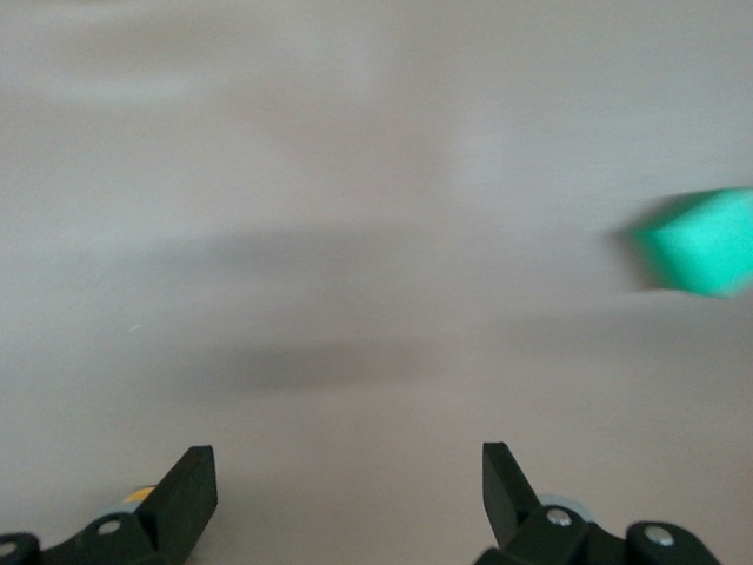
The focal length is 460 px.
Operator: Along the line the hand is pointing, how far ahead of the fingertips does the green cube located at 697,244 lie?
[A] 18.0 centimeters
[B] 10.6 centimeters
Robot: B
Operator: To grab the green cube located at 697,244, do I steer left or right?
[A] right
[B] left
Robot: A
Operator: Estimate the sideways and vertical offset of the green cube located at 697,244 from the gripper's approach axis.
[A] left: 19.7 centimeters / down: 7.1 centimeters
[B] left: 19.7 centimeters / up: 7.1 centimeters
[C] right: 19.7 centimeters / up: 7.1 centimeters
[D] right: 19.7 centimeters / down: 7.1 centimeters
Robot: C
